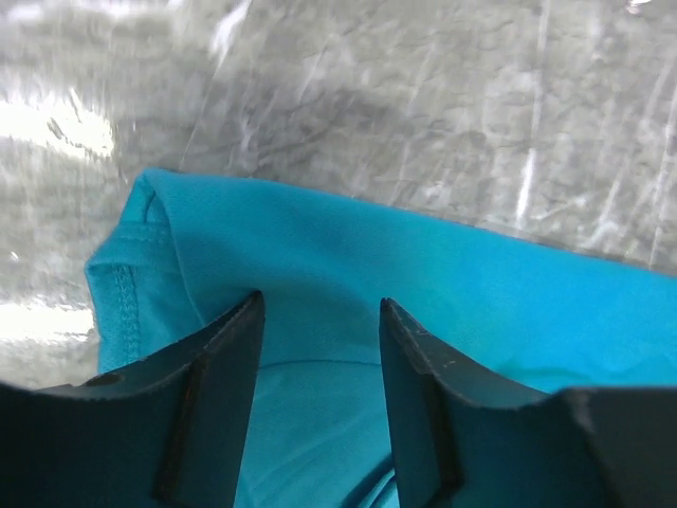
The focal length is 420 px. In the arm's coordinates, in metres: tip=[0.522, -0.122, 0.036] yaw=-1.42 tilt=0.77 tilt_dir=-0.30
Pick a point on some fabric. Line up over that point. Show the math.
Fabric: pixel (553, 318)
Spot straight below the gripper: (312, 298)
Gap right in the image ≈ 0.132 m
Gap up in the image ≈ -0.025 m
Image right, in the arm's axes = (cos(yaw), sin(yaw)) = (cos(-1.42), sin(-1.42)) = (0.150, -0.989)
Image up, in the arm's axes = (-sin(yaw), cos(yaw)) = (0.989, 0.150)
Move = gap right × image right + gap up × image up = 0.132 × (0.150, -0.989) + (-0.025) × (0.989, 0.150) = (-0.005, -0.134) m
Target = tip + move = (0.522, -0.122) + (-0.005, -0.134) = (0.517, -0.256) m
Length of the move = √((-0.005)² + (-0.134)²) = 0.134 m
Lined up already (within 0.02 m)? 0.134 ≥ 0.02, so no
